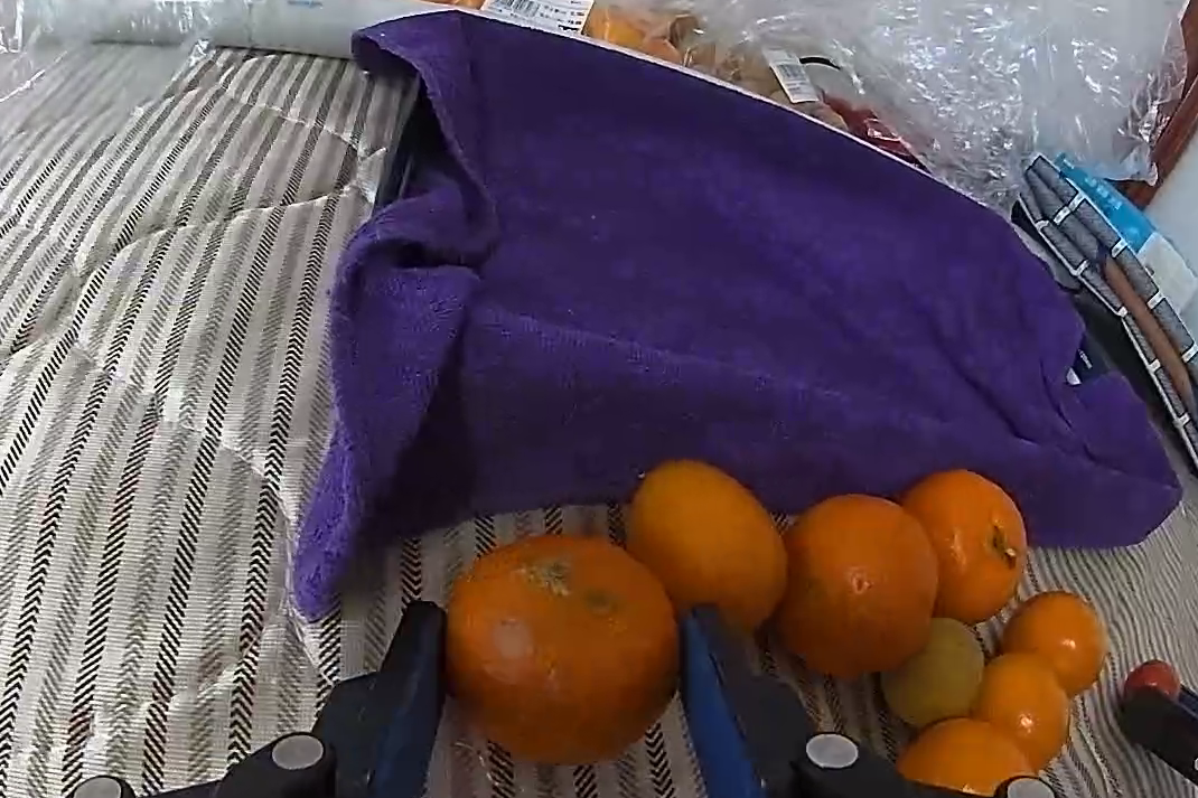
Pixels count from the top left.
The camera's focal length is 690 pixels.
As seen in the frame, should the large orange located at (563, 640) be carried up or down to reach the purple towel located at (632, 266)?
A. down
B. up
B
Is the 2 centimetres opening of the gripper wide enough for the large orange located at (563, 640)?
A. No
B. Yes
A
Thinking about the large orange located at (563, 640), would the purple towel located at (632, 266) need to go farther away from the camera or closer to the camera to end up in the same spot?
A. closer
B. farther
A
